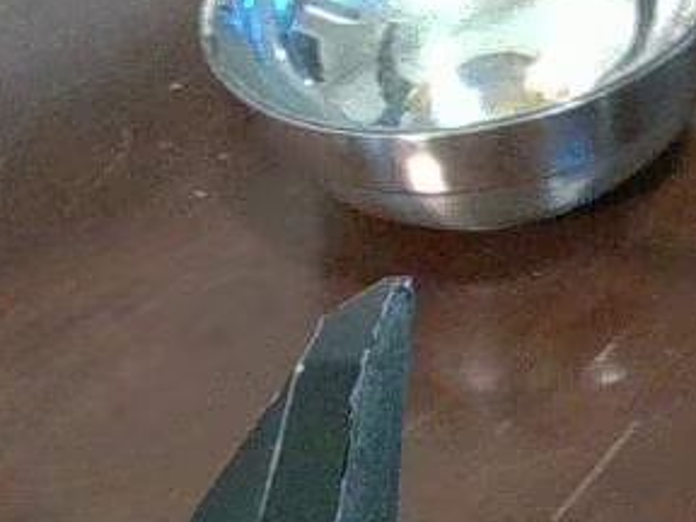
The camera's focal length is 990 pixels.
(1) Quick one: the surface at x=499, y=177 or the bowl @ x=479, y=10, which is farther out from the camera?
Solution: The bowl @ x=479, y=10.
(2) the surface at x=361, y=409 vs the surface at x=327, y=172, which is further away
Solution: The surface at x=327, y=172.
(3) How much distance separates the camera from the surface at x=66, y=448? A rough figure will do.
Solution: 28 cm.
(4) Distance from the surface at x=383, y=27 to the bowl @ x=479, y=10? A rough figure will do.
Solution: 3 cm.
